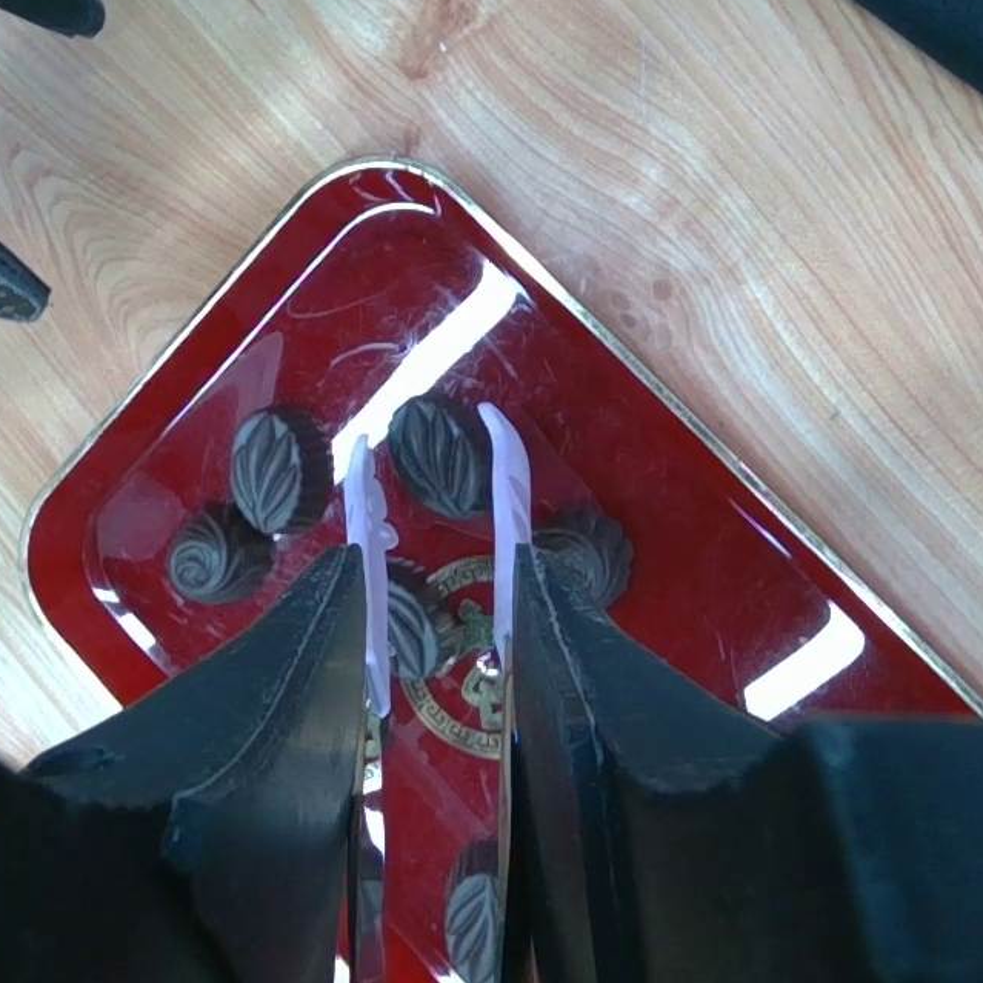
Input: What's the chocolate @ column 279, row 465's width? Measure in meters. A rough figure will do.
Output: Roughly 0.03 m
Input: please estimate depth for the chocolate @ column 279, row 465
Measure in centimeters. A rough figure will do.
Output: Roughly 26 cm
